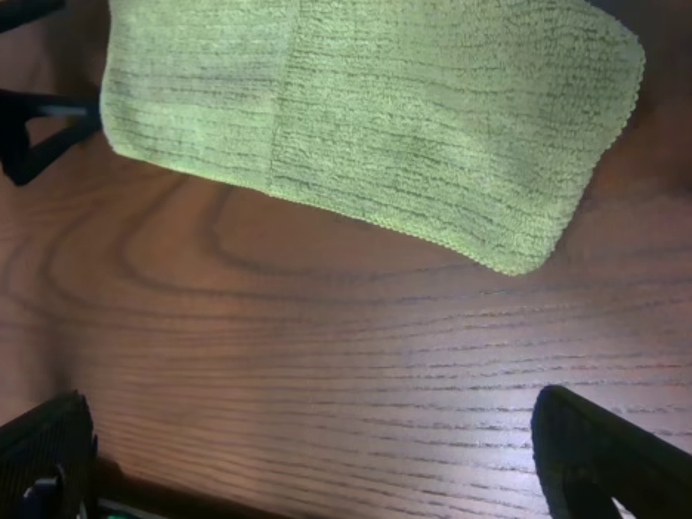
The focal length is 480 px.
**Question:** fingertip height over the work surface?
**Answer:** 4.6 in.

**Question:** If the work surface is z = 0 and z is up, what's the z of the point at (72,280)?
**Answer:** 0.0 in.

